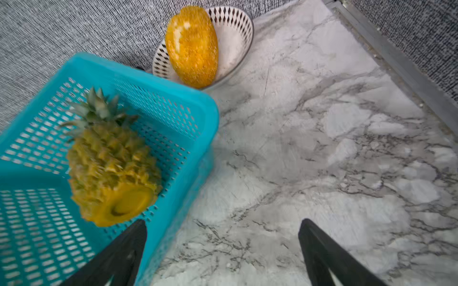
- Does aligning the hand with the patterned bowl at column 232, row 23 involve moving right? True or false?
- True
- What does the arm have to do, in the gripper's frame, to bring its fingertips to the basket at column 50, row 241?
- 0.220 m left / 0.112 m down / 0.062 m forward
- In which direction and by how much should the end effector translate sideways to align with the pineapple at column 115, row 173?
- 0.117 m left
